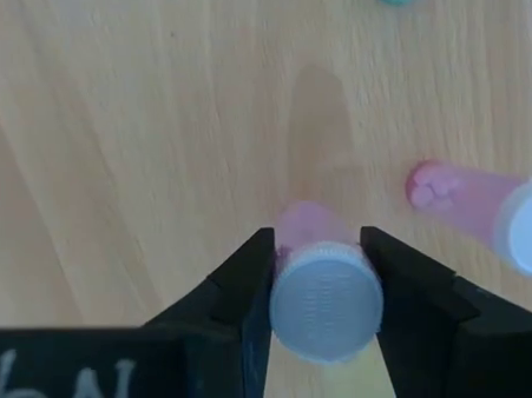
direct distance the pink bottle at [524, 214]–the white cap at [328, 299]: 6 centimeters.
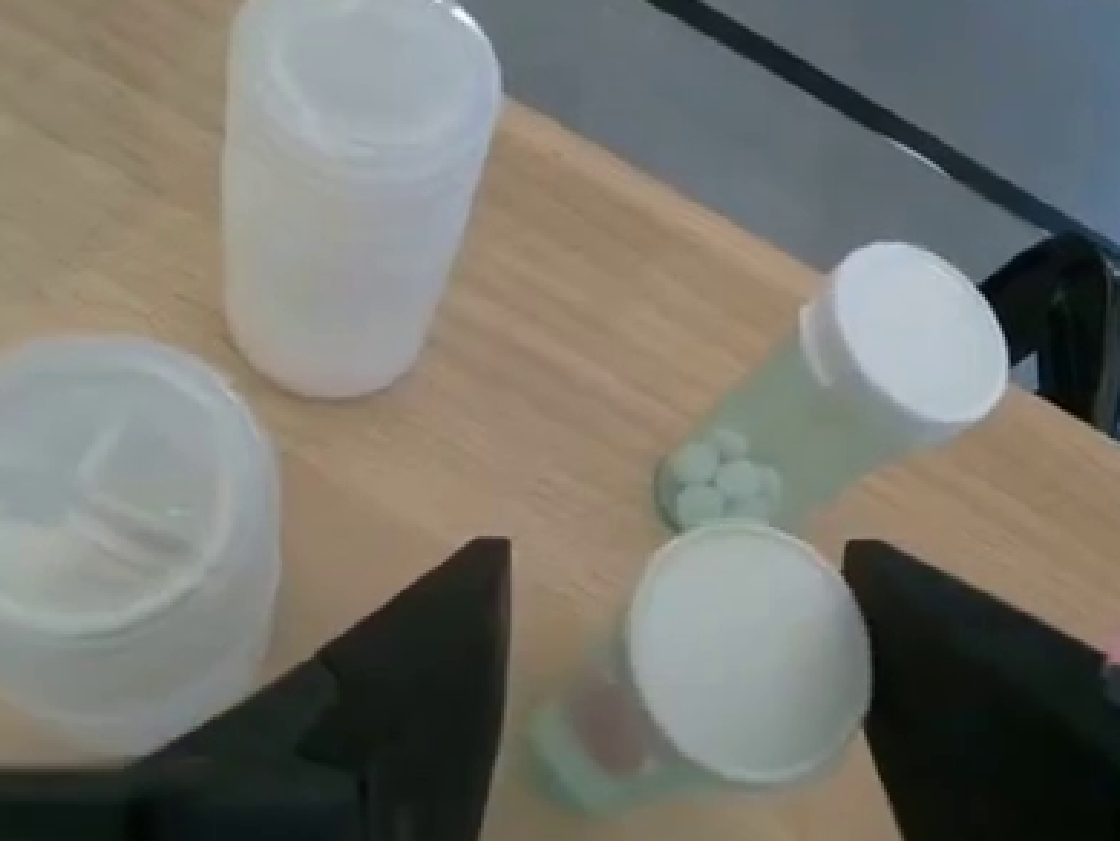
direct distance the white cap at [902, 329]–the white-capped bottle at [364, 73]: 7 centimeters.
